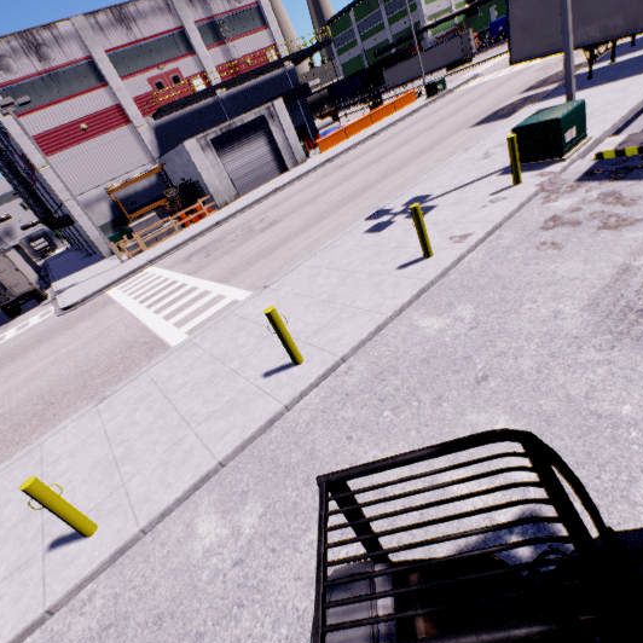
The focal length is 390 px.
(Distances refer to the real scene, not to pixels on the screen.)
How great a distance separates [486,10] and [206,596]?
91.3 meters

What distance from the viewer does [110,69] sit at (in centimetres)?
3203

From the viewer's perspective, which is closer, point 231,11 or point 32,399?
point 32,399

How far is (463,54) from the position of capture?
52.9 metres

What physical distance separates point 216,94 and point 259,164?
33.0 feet

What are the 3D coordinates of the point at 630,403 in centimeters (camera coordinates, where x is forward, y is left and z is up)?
(396, -333, -88)

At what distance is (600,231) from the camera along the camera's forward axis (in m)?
6.97

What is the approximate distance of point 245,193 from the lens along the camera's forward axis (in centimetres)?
3176

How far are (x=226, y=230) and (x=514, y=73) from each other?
24.9 m

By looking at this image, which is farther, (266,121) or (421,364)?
(266,121)

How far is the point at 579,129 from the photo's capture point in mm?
10346

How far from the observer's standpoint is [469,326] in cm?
620

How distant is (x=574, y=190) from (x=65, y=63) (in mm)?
36412

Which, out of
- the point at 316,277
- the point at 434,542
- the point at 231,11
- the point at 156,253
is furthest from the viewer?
the point at 231,11

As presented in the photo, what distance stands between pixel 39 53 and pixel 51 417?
103ft

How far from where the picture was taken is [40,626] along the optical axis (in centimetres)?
474

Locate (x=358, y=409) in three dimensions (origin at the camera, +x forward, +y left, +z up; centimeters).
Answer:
(567, -56, -131)

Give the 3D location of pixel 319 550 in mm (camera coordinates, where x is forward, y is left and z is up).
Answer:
(1634, 6, -1006)

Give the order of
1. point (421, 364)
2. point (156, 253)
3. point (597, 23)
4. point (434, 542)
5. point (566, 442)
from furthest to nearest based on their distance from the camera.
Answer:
point (156, 253) → point (597, 23) → point (421, 364) → point (566, 442) → point (434, 542)

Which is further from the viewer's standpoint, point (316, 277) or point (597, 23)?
point (597, 23)

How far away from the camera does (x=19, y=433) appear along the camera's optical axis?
10.5 m

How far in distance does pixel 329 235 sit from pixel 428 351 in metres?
8.93

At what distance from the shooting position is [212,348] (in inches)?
367
